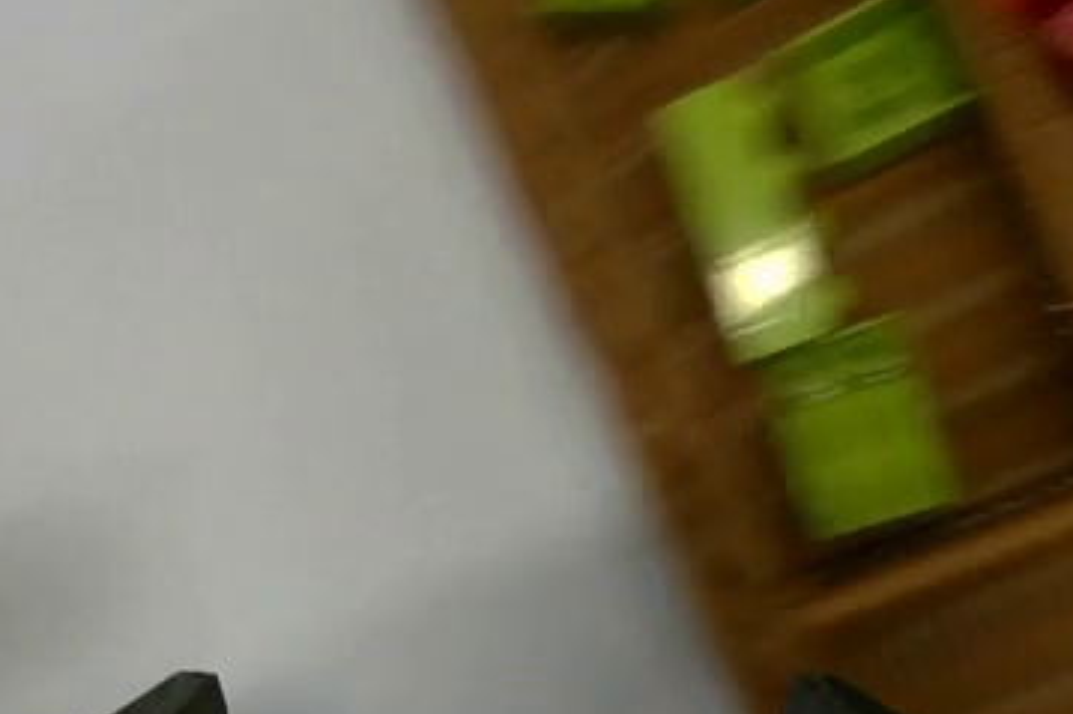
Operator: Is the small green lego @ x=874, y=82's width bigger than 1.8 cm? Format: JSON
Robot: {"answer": true}
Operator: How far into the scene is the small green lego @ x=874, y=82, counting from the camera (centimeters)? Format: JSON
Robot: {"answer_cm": 27.4}
